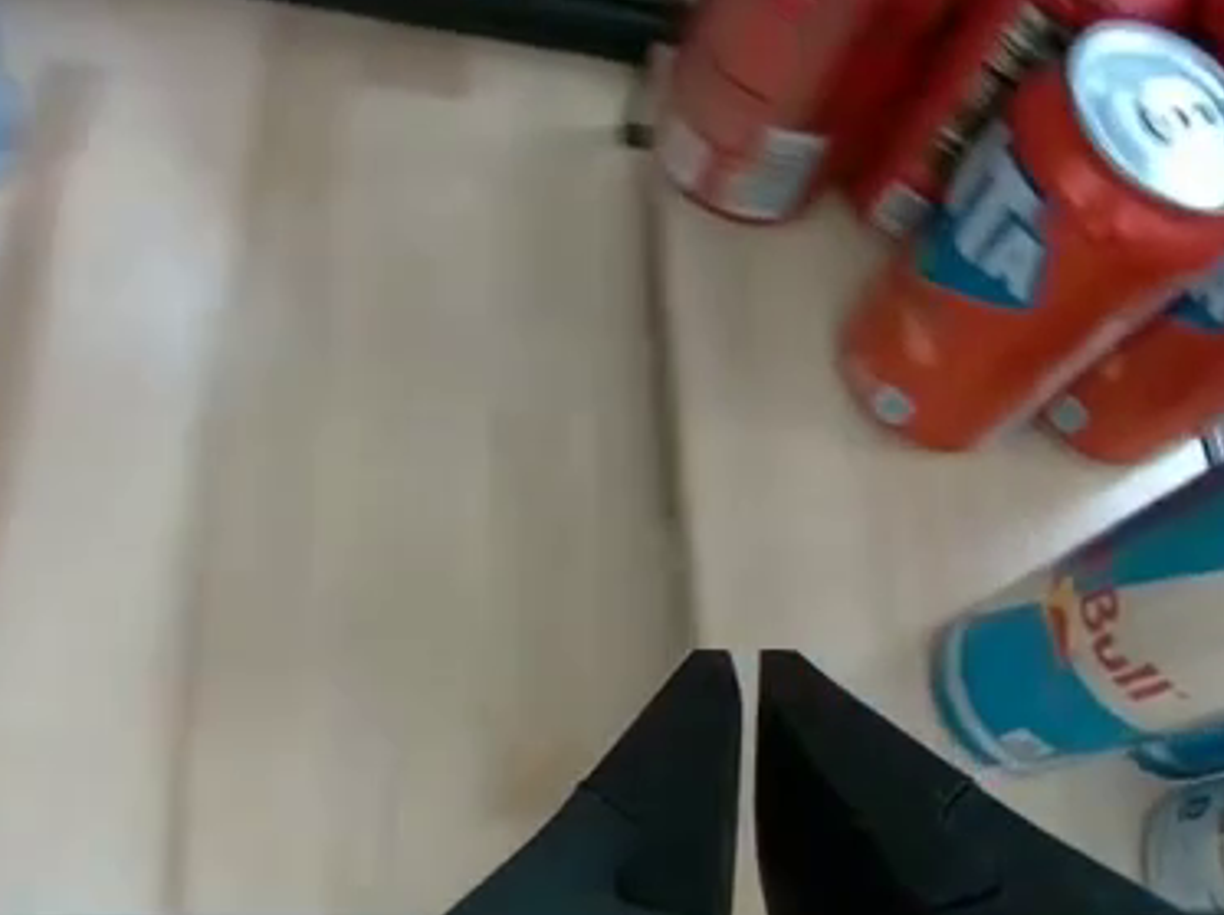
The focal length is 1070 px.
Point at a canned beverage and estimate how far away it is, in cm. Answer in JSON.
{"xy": [1114, 175], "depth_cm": 23.9}
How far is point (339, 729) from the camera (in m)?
0.307
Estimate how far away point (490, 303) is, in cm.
37.4
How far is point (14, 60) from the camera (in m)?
0.359
